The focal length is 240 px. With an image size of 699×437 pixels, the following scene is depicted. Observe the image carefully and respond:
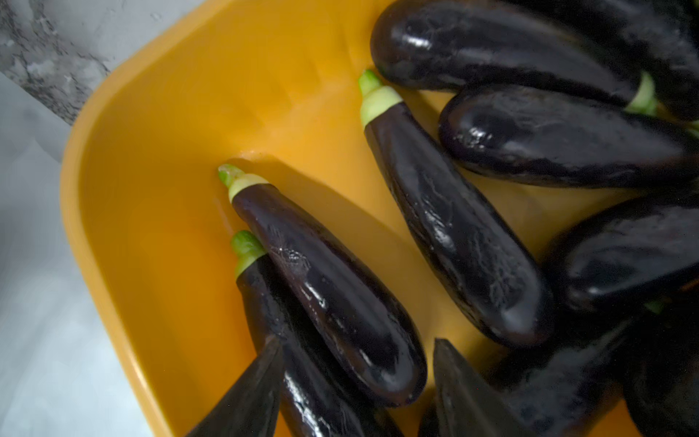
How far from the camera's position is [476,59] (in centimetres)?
12.2

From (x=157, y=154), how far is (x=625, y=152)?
0.223m

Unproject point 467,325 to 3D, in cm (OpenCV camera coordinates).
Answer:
(6.9, 6.1, 14.7)

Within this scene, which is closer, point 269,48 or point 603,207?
point 269,48

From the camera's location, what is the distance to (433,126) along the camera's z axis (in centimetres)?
15.1

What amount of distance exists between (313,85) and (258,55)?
3.9 centimetres

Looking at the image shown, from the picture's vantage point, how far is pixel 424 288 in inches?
5.89

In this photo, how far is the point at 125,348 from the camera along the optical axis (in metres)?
0.090

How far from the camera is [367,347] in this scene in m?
0.107

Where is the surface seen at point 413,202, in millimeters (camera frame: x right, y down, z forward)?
(31, -7, 123)

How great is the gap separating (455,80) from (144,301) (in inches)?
6.92

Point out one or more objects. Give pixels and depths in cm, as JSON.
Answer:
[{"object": "eggplants", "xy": [465, 234], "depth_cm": 11.5}]

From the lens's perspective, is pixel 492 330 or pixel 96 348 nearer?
pixel 492 330

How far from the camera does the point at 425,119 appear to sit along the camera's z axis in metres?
0.151

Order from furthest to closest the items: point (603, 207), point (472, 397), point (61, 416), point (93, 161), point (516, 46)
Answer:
point (61, 416)
point (603, 207)
point (516, 46)
point (93, 161)
point (472, 397)

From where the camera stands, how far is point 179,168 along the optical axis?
0.131 m

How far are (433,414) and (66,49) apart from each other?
0.331 m

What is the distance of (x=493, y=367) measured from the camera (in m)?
0.131
